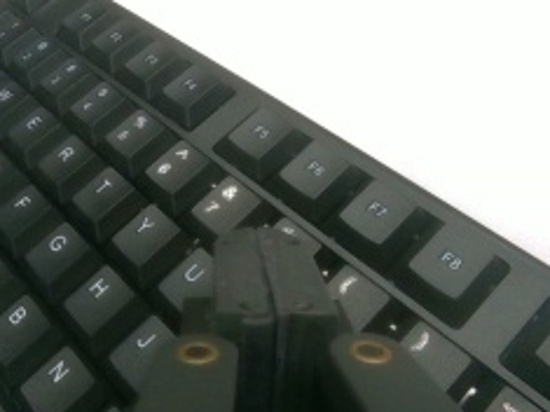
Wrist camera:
<question>How far does the spot at pixel x=174, y=399 lie from the point of view of this shot?</question>
<answer>Relative to the camera, the spot at pixel x=174, y=399 sits at a depth of 5.8cm.</answer>
<question>The spot at pixel x=361, y=202 is how far from the spot at pixel x=235, y=216?</question>
<answer>The direct distance between the spot at pixel x=235, y=216 and the spot at pixel x=361, y=202 works out to 3.0cm.</answer>
<question>which one is more distant the spot at pixel x=36, y=225 or the spot at pixel x=303, y=5</question>
<answer>Of the two, the spot at pixel x=36, y=225 and the spot at pixel x=303, y=5, the farther is the spot at pixel x=303, y=5.</answer>
